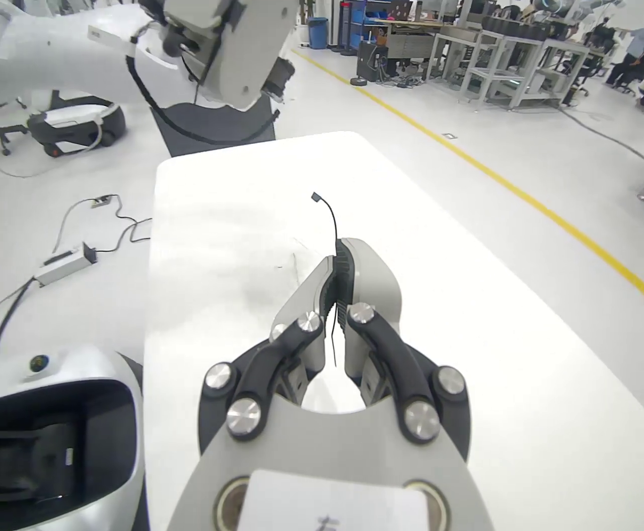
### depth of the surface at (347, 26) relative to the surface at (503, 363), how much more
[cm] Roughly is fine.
368cm

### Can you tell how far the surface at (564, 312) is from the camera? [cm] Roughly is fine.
116cm

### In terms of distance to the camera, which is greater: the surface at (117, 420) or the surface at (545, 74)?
the surface at (545, 74)

